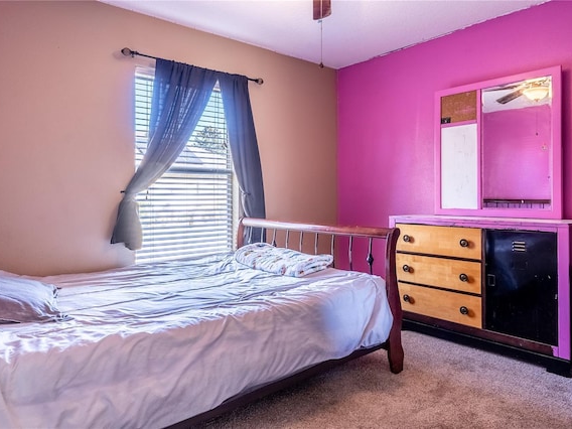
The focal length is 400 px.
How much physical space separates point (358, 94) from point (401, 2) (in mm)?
1311

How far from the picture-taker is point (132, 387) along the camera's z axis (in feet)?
4.57

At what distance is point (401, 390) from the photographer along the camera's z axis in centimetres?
214

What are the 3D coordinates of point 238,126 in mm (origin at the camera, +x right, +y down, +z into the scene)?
(-406, -750, 3434)

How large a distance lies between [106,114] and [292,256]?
1.65m

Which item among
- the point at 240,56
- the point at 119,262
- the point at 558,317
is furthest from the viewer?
the point at 240,56

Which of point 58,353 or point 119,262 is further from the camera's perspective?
point 119,262

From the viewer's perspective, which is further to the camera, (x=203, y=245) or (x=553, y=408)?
(x=203, y=245)

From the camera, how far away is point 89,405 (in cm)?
130

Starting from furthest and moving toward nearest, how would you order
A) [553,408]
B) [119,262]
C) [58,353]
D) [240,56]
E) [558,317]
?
[240,56]
[119,262]
[558,317]
[553,408]
[58,353]

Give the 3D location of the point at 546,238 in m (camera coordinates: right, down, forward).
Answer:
(1.56, 0.14, 2.38)

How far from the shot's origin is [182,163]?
326cm

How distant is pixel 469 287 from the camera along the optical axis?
272cm

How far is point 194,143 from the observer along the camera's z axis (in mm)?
3330

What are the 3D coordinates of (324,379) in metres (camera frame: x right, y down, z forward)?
(0.22, 0.93, 2.28)

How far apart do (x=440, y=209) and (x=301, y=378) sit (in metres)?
2.03

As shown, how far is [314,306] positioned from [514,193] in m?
1.91

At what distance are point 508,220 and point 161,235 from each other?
8.21 ft

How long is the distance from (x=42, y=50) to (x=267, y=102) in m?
1.79

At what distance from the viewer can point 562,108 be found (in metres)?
2.71

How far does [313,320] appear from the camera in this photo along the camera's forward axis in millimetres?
1923

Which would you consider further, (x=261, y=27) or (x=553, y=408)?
(x=261, y=27)

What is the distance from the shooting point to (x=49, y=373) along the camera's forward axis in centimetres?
127
